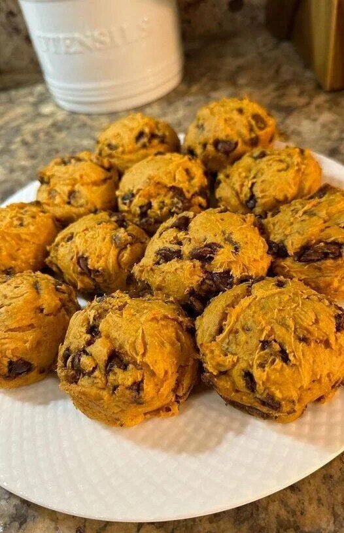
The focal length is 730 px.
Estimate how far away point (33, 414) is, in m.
0.267
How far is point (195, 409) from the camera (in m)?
0.261
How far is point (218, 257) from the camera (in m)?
0.273
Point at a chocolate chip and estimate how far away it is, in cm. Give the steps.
Pixel: (205, 252)
Edge pixels: (189, 257), (222, 246)
Span in the image = √((222 − 189)² + (257 − 246)²) = 35 px
Actual span ≈ 1.3 cm
Distance = focal length × actual span / span in the image = 730 × 1.3 / 35 = 27.1 cm
